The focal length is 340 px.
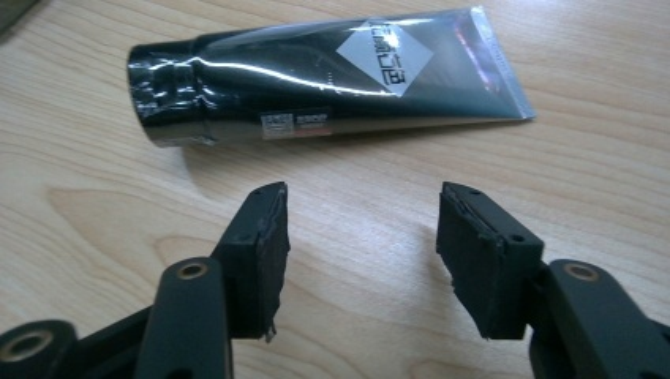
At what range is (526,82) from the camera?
0.145 meters

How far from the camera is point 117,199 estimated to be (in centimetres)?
13.9

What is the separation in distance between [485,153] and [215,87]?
0.103m

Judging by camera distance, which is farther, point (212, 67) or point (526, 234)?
point (212, 67)

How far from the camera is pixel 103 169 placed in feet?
0.477

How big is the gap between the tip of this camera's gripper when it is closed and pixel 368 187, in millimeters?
21

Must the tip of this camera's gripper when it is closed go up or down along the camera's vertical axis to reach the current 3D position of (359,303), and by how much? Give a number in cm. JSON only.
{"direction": "down", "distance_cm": 3.2}

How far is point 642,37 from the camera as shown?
149 millimetres

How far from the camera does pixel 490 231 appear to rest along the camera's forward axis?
0.072 meters

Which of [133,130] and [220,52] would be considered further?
[133,130]

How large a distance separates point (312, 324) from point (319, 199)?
0.146 feet

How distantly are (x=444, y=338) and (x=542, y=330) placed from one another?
48 millimetres

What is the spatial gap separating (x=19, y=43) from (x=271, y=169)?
0.542ft

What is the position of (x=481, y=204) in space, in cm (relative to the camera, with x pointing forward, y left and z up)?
(8.4, -3.6, -0.4)

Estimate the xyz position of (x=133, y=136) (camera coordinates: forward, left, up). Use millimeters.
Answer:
(151, 89, 23)

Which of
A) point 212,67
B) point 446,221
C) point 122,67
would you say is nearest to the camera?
point 446,221

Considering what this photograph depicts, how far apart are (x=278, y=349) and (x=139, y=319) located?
5.9 cm

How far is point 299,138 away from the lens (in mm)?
143

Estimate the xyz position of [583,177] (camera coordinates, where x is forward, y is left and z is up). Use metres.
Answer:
(0.126, -0.092, 0.004)

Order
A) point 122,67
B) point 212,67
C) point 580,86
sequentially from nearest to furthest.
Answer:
point 212,67
point 580,86
point 122,67

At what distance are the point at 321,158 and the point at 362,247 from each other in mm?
40

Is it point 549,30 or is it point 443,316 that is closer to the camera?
point 443,316

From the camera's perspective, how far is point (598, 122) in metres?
0.134

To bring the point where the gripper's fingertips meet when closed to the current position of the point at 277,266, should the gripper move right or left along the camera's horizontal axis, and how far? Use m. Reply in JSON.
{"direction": "left", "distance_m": 0.022}

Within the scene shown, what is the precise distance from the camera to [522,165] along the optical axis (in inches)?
5.12

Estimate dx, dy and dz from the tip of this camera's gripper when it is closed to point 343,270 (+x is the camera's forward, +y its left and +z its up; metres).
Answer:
(0.008, 0.006, -0.022)

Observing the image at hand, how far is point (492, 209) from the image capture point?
8.1 cm
